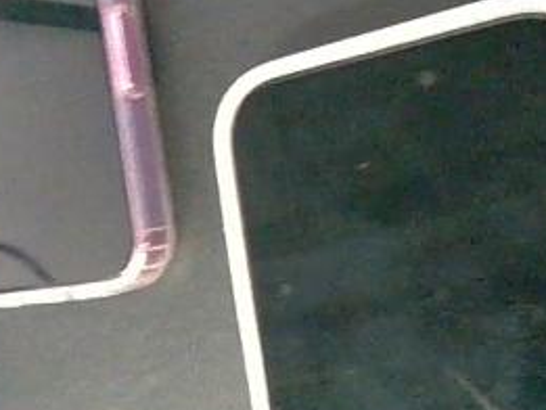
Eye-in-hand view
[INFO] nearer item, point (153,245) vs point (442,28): point (442,28)
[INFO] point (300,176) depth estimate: 15.9 centimeters
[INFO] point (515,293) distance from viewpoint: 13.8 centimeters
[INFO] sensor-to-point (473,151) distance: 14.1 centimeters
